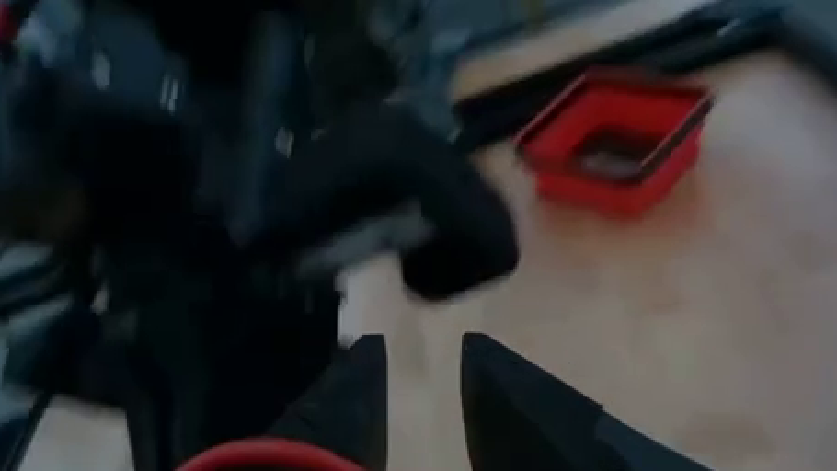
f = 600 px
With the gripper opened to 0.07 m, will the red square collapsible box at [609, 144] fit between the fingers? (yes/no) No
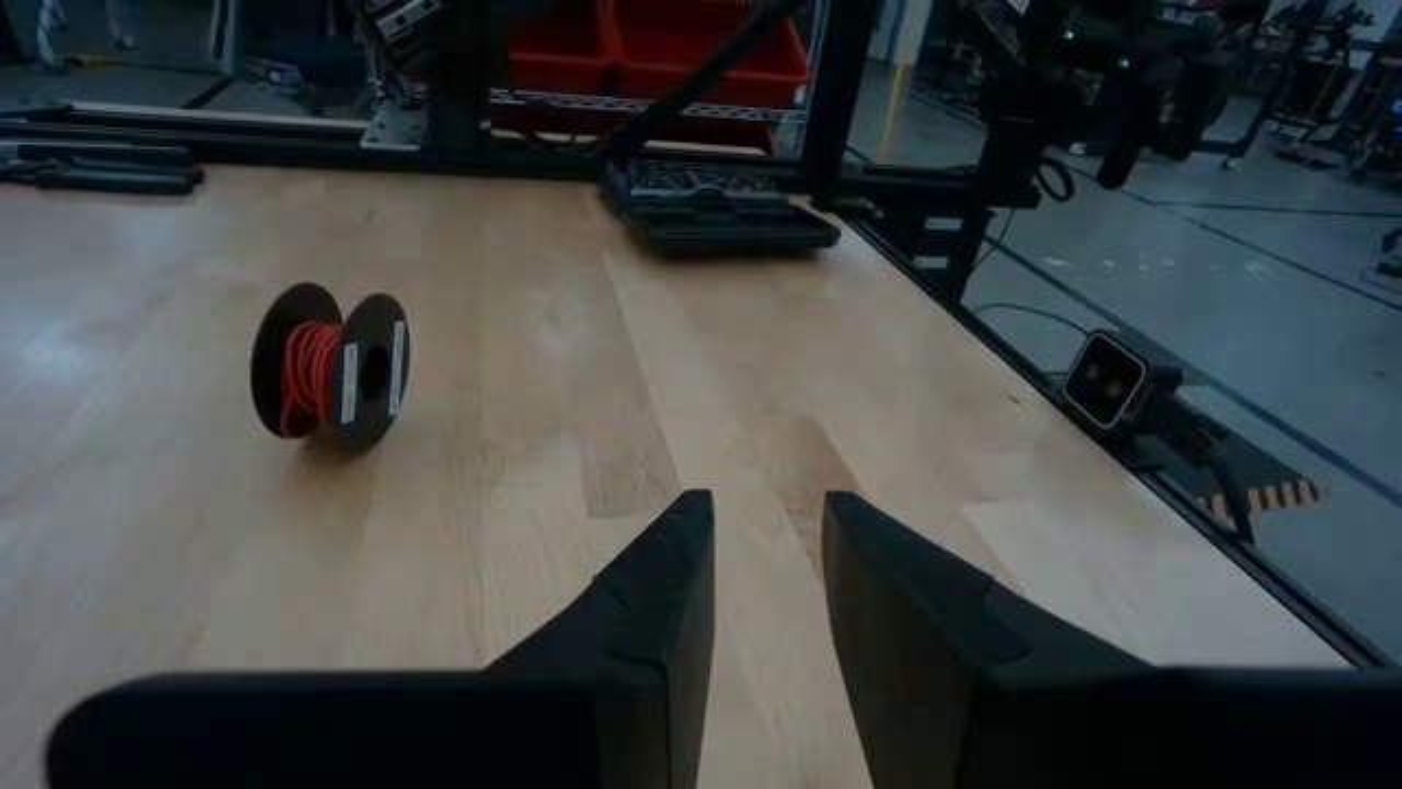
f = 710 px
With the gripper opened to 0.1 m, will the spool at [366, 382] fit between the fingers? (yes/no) Yes
